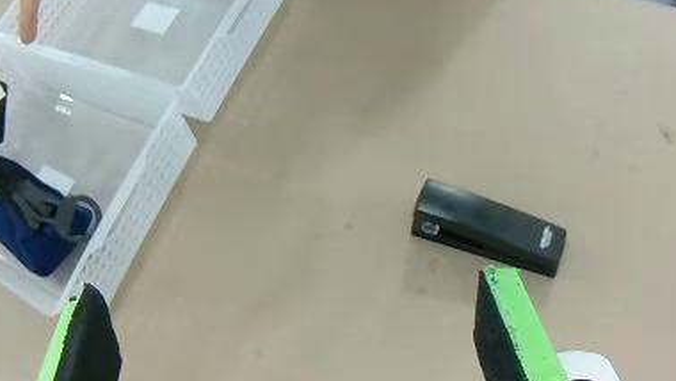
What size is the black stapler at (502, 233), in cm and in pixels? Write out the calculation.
Physical size ≈ 11.0 cm
Edge pixels: (417, 205), (560, 253)
Size in the image = √((560 − 417)² + (253 − 205)²) = 151 px
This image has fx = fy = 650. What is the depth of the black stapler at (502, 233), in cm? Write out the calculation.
Distance = focal length × physical size / size in the image = 650 × 11.0 / 151 = 47.4 cm
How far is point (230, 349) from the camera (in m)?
0.490
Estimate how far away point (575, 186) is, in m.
0.502
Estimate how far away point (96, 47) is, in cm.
68.1
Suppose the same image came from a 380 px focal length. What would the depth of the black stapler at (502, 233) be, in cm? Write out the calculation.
Distance = focal length × physical size / size in the image = 380 × 11.0 / 151 = 27.7 cm
